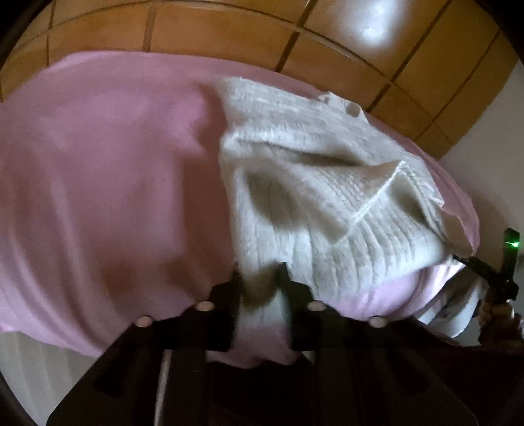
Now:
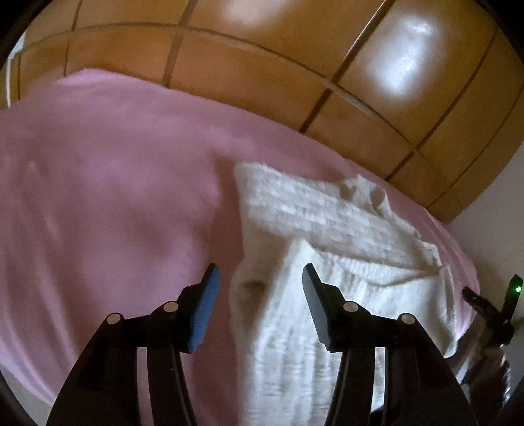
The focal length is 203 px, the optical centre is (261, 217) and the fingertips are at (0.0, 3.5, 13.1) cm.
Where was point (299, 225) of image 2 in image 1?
[274, 109]
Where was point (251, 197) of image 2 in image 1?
[231, 95]
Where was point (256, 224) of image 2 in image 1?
[237, 109]
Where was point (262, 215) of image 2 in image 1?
[241, 104]
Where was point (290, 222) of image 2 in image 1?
[266, 107]
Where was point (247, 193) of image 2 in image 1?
[227, 93]
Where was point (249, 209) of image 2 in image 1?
[230, 102]
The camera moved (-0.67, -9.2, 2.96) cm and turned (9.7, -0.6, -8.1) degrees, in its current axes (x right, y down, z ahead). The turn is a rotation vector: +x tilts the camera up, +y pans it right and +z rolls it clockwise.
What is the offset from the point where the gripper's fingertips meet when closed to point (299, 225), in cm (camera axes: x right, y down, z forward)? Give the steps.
In image 1: (274, 109)
Lens distortion: too large to triangulate
Depth ≈ 21.6 cm
Right of the camera ≈ 4.2 cm
Down from the camera ≈ 1.0 cm
Offset = (right, down, depth) − fingertips = (4.2, 1.0, 21.6) − (0.0, 3.5, 13.1) = (4.2, -2.5, 8.5) cm
If I closed now, would that point be between the fingertips? no
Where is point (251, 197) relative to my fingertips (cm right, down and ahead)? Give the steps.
In image 1: (231, 95)
Lens distortion: too large to triangulate
Depth ≈ 21.3 cm
Right of the camera = (x − centre x) × depth ÷ focal length = (251 − 261) × 21.3 ÷ 203 = -1.0 cm
Down from the camera = (y − centre y) × depth ÷ focal length = (197 − 217) × 21.3 ÷ 203 = -2.1 cm
Offset = (right, down, depth) − fingertips = (-1.0, -2.1, 21.3) − (0.0, 3.5, 13.1) = (-1.0, -5.6, 8.2) cm
If I closed now, would that point be between the fingertips? no
